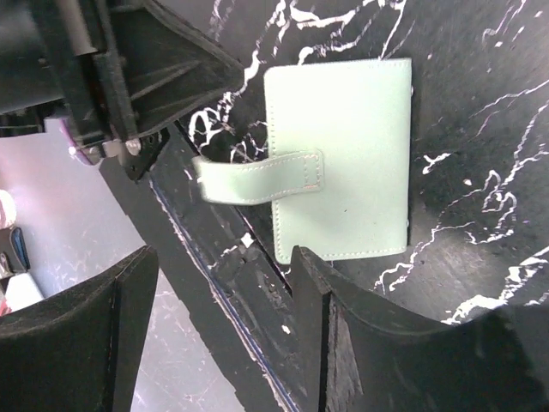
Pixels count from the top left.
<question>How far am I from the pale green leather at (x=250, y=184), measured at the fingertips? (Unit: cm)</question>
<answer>4.7</answer>
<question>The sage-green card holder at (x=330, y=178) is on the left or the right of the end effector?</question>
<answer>right</answer>
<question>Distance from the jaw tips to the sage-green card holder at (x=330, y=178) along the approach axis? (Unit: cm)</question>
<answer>6.3</answer>
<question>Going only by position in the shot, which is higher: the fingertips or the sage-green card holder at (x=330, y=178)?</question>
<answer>the sage-green card holder at (x=330, y=178)</answer>
